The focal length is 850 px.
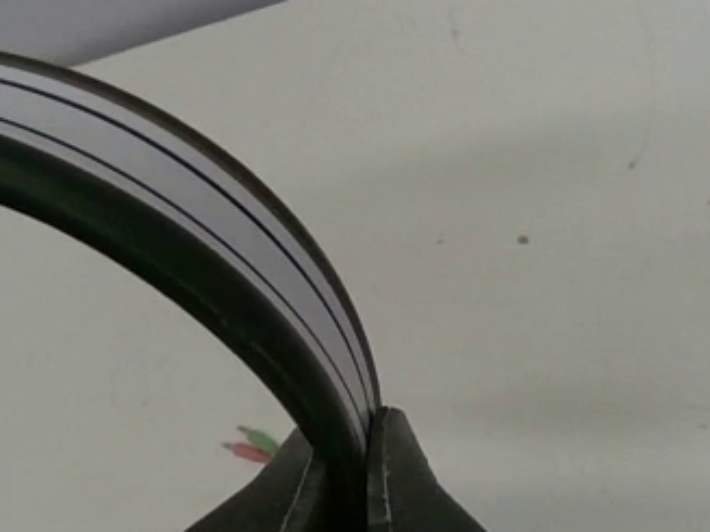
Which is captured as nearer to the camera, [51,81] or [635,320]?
[51,81]

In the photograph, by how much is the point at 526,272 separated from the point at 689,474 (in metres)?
0.146

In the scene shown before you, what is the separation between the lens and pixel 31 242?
30.99 inches

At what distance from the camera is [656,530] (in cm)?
40.3

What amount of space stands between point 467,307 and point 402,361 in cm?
5.3

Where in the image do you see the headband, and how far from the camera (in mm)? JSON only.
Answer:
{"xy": [133, 157], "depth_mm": 113}

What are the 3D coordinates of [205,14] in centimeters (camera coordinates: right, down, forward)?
(-12.5, -21.0, 73.7)

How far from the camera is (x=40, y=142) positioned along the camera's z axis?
0.349 ft

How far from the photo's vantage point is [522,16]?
1.804ft

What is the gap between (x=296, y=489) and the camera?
0.333 feet

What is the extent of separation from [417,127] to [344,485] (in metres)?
0.484

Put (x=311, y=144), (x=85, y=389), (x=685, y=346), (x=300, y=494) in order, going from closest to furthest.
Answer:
1. (x=300, y=494)
2. (x=685, y=346)
3. (x=311, y=144)
4. (x=85, y=389)

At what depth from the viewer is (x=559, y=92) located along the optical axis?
1.695 feet

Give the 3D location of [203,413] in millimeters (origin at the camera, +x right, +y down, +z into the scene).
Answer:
(-107, 105, 600)

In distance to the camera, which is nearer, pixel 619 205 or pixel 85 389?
pixel 619 205

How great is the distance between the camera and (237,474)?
1.857 ft

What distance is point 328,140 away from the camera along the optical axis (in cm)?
61.3

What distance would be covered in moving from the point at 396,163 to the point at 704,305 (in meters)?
0.226
